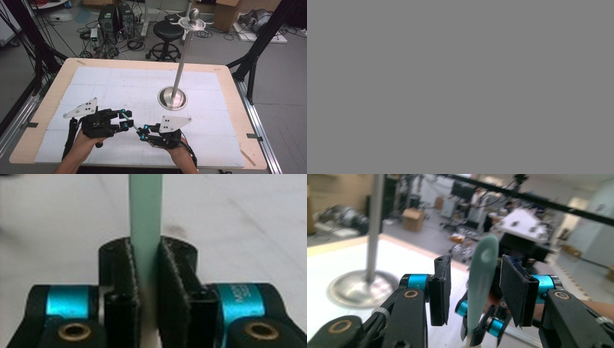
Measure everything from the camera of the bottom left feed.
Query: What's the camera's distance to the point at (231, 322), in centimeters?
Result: Looks like 7 centimeters.
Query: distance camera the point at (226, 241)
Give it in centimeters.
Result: Close to 36 centimeters.
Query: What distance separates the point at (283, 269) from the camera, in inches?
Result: Around 13 inches.
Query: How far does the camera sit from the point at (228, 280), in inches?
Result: 12 inches or so.
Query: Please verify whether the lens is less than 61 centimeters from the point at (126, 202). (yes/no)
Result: Yes
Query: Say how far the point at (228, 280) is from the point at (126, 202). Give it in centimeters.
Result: I'd say 16 centimeters.
